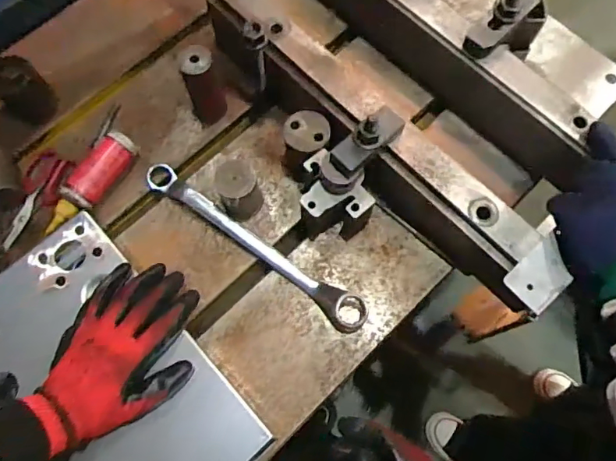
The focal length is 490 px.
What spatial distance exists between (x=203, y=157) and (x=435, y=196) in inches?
10.76

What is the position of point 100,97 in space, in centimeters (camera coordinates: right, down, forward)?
(-25.5, -16.4, 60.5)

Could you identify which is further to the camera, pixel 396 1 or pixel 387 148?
pixel 396 1

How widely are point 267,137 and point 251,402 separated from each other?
0.303m

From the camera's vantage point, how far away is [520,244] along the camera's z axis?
47.1 cm

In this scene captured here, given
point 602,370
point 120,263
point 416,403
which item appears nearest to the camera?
point 602,370

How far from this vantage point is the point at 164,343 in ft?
1.513

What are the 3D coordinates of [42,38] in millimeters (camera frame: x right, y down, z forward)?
(-333, -241, 616)

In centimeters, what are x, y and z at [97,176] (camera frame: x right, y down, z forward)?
(-23.1, -6.0, 54.1)

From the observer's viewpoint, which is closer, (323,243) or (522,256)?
(522,256)

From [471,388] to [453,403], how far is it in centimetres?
5.6

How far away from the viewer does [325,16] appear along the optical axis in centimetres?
65.1

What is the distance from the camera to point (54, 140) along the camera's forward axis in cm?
58.7

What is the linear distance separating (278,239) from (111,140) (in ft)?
0.719

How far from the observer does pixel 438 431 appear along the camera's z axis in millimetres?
1171

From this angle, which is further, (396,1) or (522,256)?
(396,1)

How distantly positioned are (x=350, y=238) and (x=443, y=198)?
115mm

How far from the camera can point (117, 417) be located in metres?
0.431

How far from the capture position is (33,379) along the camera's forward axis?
507mm

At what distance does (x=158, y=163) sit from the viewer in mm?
581

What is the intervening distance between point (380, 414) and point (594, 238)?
0.916 m

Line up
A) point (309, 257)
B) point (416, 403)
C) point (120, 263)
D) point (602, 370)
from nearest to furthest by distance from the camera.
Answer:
point (602, 370) < point (120, 263) < point (309, 257) < point (416, 403)

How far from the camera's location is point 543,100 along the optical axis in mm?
514
